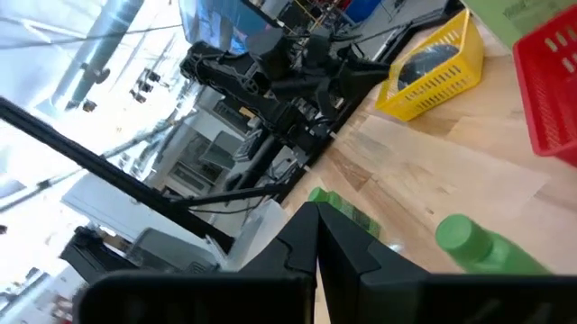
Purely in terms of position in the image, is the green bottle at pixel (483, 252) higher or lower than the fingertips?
lower

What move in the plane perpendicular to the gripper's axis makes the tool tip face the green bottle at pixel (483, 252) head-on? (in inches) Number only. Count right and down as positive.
(+3.6, +1.6)

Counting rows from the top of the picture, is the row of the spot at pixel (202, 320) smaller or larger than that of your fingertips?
larger

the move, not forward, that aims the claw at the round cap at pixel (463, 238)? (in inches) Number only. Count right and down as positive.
(+3.2, +1.3)

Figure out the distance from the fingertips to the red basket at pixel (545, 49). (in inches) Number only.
11.8

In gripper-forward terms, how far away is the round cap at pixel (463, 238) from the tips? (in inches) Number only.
1.3

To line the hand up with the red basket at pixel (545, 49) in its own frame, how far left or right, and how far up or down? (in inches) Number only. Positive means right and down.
(+8.8, -2.4)

